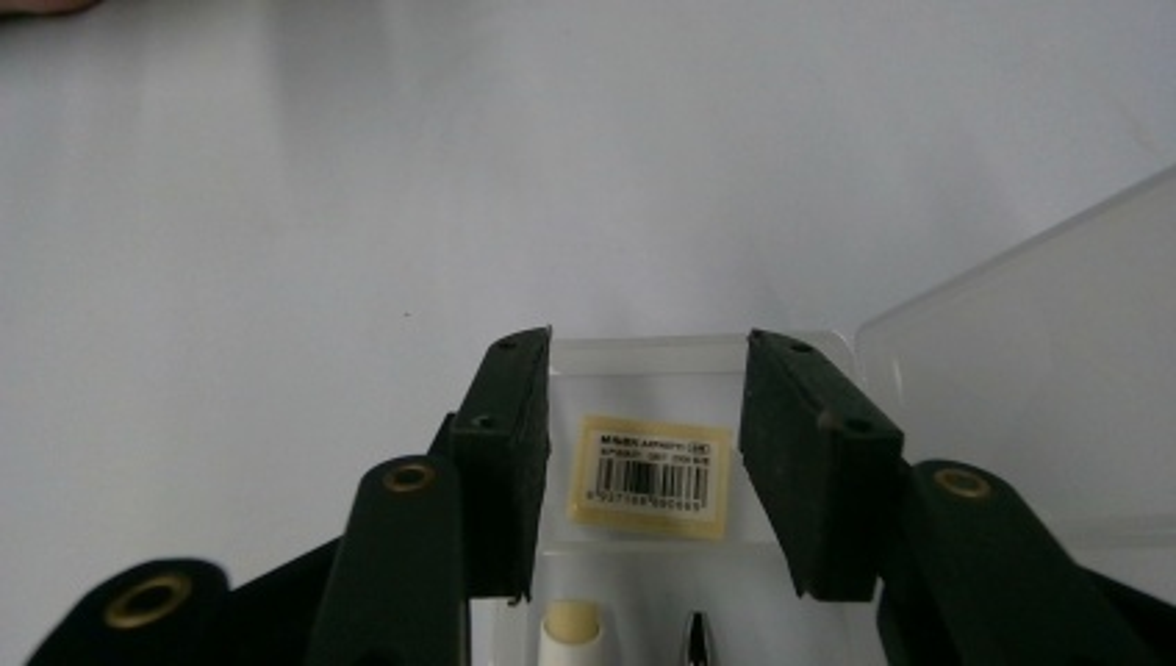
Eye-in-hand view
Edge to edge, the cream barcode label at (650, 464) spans 0.031 metres.
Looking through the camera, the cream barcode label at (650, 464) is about 0.129 metres away.
